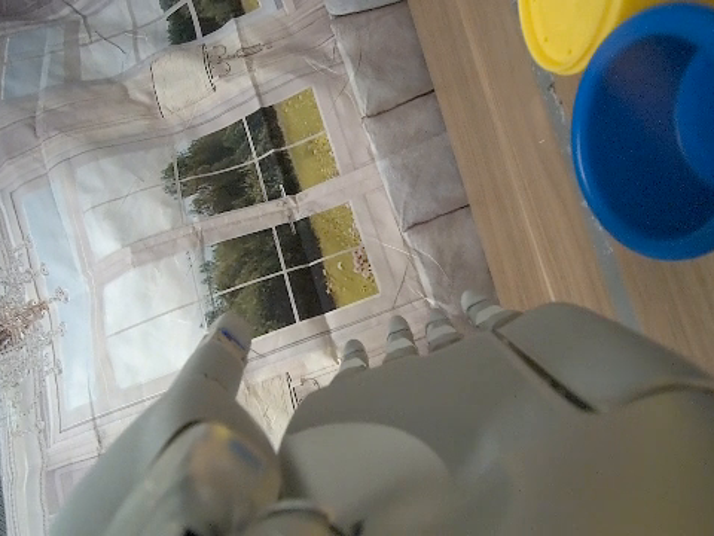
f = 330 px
larger camera distance point (45, 402) or point (626, 87): point (45, 402)
lens-to-point (322, 292) distance (mm): 478
distance camera to the blue cup at (680, 127) (mm): 149
depth at the yellow cup at (570, 30) (mm): 147
point (542, 265) range from camera (mm): 328
point (2, 157) camera range (mm): 570
